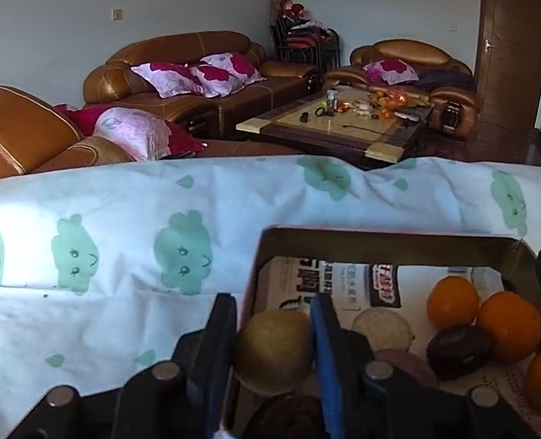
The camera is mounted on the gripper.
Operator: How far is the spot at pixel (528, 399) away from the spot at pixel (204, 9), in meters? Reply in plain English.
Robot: Measured in 3D, the distance from the spot at pixel (528, 399) to the spot at pixel (204, 9) is 3.71 meters.
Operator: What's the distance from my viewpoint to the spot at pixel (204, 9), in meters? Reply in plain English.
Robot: The z-distance from the camera to the spot at pixel (204, 9) is 3.02 meters.
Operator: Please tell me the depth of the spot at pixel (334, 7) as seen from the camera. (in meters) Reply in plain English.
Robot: The spot at pixel (334, 7) appears at a camera distance of 3.72 meters.
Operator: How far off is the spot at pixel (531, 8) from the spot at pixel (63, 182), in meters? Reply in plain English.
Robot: Going straight from the spot at pixel (63, 182) to the spot at pixel (531, 8) covers 4.66 meters.
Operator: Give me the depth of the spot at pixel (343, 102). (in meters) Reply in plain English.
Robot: The spot at pixel (343, 102) lies at roughly 1.97 meters from the camera.
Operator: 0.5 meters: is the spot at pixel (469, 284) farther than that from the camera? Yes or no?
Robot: no
